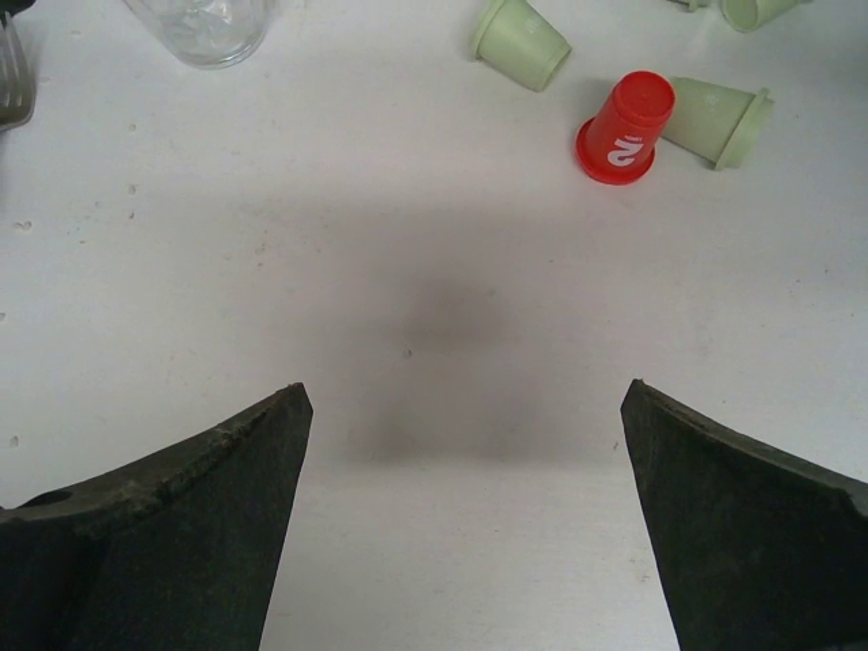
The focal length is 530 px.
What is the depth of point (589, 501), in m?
0.211
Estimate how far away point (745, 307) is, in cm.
23.0
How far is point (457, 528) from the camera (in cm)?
21.0
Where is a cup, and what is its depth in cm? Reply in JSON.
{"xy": [719, 121], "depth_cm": 22.5}
